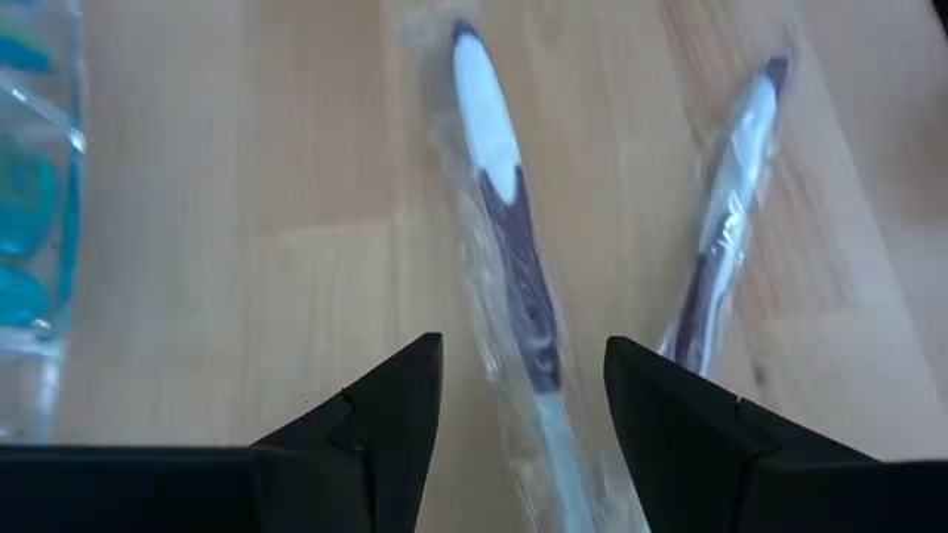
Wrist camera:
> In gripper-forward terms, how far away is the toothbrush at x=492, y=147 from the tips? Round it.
2in
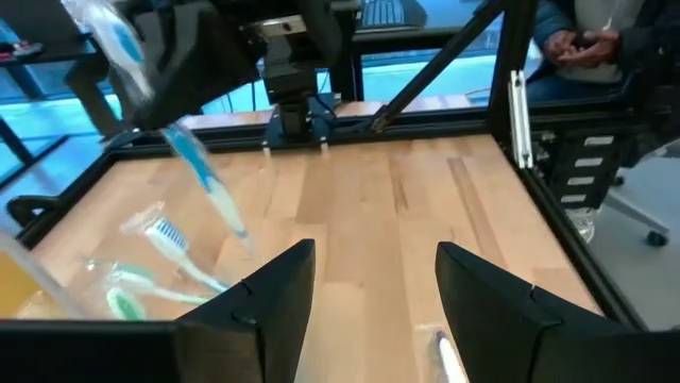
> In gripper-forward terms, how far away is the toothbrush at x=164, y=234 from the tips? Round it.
4in
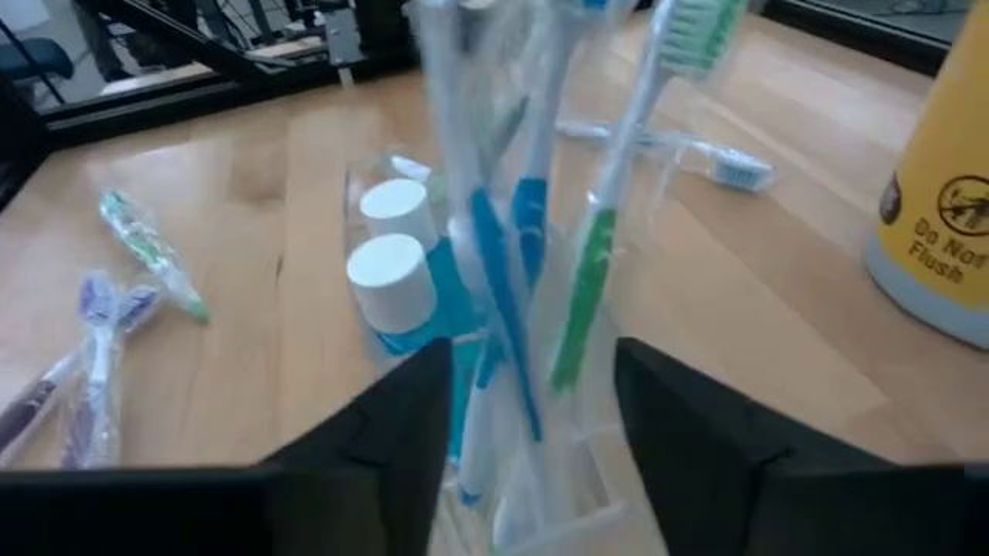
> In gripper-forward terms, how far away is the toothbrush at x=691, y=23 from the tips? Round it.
1in
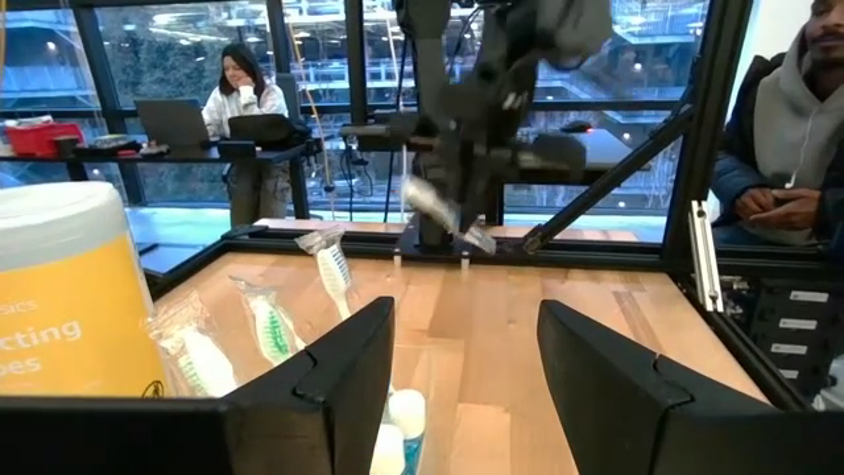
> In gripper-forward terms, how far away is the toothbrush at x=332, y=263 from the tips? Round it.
5in
